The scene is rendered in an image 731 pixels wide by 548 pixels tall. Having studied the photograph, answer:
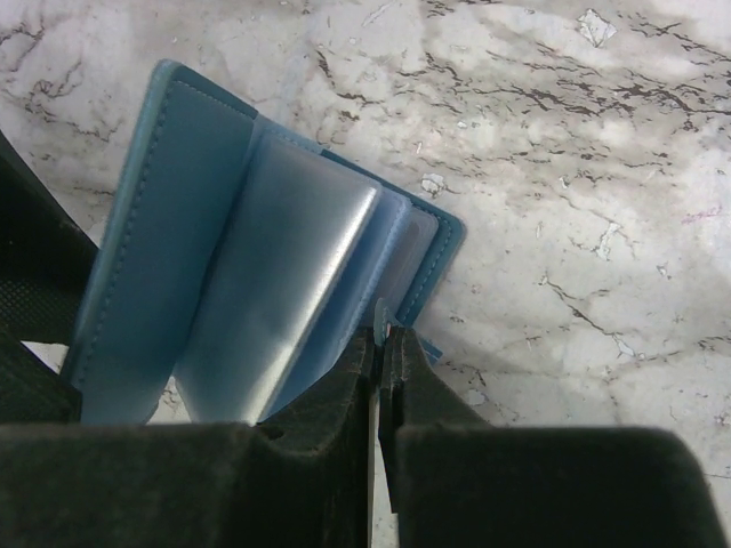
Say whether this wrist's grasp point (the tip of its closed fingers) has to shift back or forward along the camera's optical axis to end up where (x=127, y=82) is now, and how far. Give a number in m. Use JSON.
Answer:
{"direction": "forward", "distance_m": 0.058}

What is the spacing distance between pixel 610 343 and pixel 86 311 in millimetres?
148

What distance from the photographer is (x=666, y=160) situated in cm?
14.1

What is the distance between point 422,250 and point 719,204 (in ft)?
0.297

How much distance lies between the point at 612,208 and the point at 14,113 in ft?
0.815

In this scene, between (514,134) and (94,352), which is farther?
(514,134)

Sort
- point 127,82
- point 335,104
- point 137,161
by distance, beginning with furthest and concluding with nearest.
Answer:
point 127,82 > point 335,104 > point 137,161

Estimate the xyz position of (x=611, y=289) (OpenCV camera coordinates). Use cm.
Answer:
(7.7, 0.5, 14.9)

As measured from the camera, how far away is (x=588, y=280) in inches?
5.94

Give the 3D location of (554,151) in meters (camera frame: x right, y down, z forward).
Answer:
(0.060, -0.039, 0.152)

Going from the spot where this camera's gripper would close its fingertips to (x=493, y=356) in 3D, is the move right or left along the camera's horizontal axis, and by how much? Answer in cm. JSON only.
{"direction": "right", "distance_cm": 3.7}

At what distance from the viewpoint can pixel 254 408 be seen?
0.149 m

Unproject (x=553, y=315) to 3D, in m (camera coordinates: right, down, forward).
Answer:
(0.061, 0.014, 0.155)

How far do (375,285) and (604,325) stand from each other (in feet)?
0.241

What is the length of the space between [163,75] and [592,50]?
0.399ft

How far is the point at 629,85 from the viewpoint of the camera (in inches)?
5.64

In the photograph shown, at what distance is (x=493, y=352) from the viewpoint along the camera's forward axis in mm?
163

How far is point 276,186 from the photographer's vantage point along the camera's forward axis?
146mm

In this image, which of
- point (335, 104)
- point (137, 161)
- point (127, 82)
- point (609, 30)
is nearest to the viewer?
point (137, 161)

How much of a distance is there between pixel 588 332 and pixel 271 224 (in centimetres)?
10.4

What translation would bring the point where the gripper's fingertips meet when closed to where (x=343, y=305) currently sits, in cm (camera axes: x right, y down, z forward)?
(-1.3, -1.0, 0.2)

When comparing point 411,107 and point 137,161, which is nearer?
point 137,161

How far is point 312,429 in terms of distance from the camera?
0.076 meters

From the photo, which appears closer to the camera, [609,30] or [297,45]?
[609,30]

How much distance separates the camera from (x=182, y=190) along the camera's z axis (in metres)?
0.134

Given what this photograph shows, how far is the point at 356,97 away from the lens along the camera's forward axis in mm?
174

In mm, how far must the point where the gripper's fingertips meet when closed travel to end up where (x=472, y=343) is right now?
34
